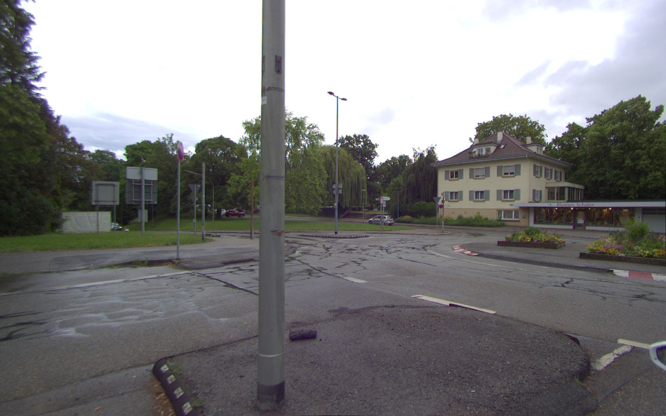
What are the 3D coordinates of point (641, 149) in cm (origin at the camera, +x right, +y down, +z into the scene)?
(4144, -792, 4625)

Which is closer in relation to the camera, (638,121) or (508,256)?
(508,256)

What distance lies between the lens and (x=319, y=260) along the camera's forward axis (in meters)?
10.7

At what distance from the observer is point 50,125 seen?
72.7 ft

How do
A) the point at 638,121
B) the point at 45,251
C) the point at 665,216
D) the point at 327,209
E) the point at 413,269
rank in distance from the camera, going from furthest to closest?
1. the point at 327,209
2. the point at 638,121
3. the point at 665,216
4. the point at 45,251
5. the point at 413,269

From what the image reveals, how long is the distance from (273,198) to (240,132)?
153 ft

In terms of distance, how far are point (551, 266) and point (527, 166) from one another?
3957 centimetres

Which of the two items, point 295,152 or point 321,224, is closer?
point 321,224

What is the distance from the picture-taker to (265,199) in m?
2.25

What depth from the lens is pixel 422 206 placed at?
181 feet

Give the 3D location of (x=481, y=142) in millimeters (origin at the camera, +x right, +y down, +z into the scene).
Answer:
(21370, -9568, 50088)

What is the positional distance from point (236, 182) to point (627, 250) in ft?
146

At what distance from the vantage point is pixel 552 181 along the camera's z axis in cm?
4718

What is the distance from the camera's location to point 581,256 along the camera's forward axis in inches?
449

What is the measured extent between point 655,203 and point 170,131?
76677 millimetres

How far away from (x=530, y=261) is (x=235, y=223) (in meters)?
39.8

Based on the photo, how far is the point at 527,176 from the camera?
44.4 meters

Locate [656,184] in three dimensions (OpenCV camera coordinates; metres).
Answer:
(44.67, -3.50, 47.58)

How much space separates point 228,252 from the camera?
38.8 feet

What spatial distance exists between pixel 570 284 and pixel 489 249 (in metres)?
5.81

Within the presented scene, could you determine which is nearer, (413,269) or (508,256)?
(413,269)

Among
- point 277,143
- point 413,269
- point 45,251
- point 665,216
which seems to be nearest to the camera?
point 277,143

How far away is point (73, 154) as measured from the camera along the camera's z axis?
55627 mm
